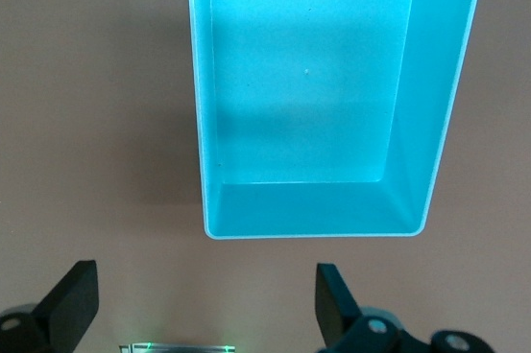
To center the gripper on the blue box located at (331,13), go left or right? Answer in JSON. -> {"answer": "right"}
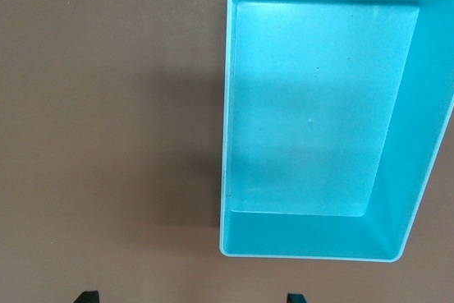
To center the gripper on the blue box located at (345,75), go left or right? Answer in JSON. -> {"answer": "right"}
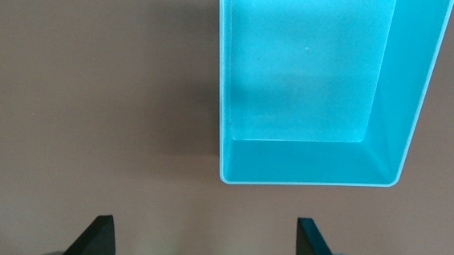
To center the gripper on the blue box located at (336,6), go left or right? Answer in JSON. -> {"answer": "right"}
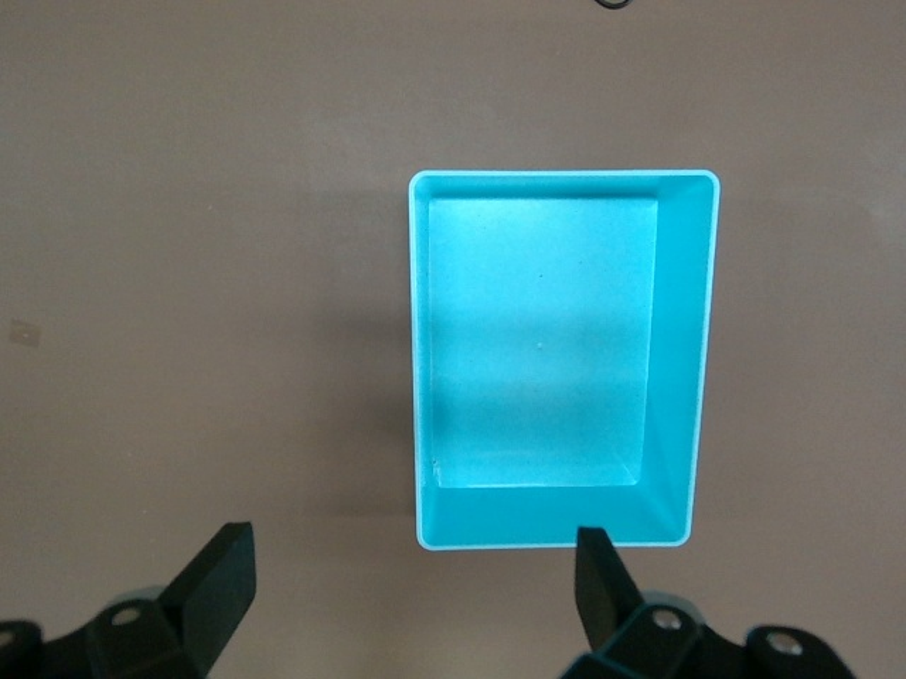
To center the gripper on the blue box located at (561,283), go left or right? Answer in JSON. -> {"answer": "right"}
